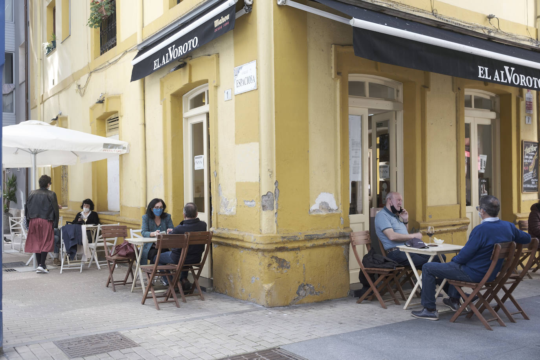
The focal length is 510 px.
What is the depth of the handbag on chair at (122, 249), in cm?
723.0
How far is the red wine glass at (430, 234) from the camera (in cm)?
589.8
